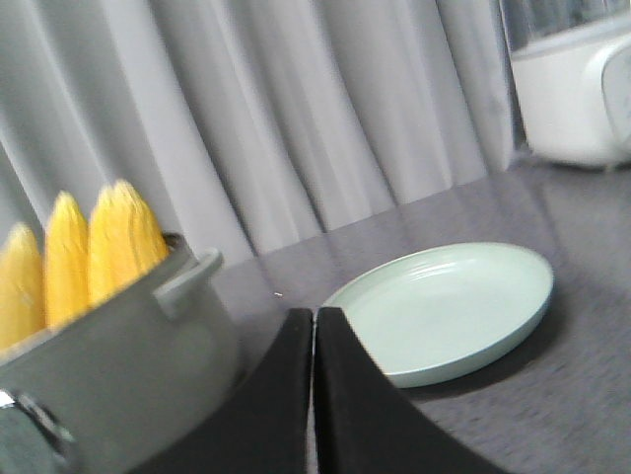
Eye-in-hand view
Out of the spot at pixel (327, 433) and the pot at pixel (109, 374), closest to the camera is the spot at pixel (327, 433).
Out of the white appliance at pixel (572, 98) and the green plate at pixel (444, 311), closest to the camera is the green plate.
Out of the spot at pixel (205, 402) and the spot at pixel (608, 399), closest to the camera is the spot at pixel (608, 399).
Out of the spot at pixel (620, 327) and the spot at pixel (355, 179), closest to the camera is the spot at pixel (620, 327).
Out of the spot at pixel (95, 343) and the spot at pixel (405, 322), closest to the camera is the spot at pixel (95, 343).
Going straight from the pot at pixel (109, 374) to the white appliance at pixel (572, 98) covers 559 millimeters.
